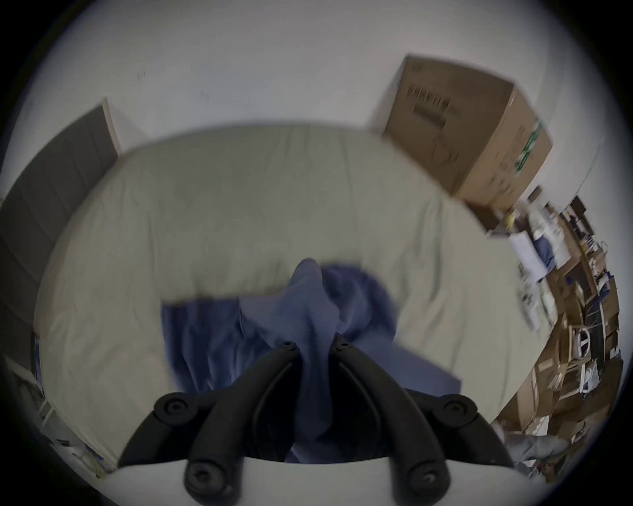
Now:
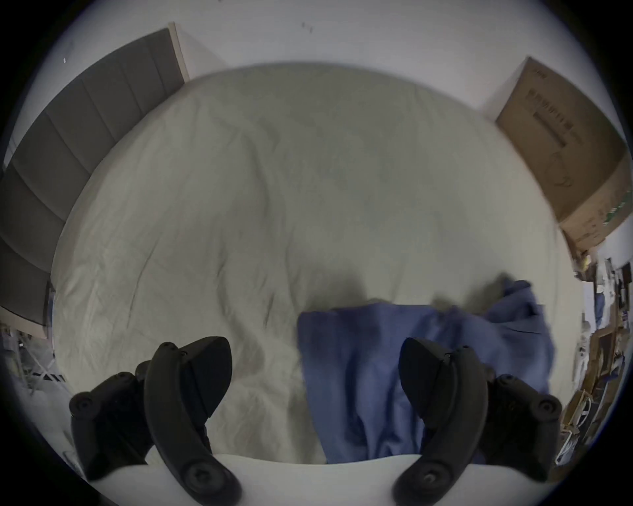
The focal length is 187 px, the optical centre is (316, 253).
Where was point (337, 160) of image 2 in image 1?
[193, 221]
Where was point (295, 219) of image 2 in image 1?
[166, 263]
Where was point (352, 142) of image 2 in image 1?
[206, 205]
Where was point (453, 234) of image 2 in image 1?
[263, 247]
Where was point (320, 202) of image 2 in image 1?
[179, 250]
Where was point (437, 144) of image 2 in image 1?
[277, 181]
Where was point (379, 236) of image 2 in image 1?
[206, 262]
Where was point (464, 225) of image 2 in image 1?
[278, 238]
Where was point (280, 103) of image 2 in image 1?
[172, 183]
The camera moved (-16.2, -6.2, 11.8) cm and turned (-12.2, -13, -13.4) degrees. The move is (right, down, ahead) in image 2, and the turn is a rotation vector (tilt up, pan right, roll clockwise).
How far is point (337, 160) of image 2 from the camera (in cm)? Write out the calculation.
In image 1: (193, 221)
Lens distortion: too large to triangulate
Depth by eye ~ 20.8 cm
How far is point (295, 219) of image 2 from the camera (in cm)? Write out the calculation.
In image 1: (166, 263)
Lens distortion: too large to triangulate
Depth by eye ~ 17.4 cm
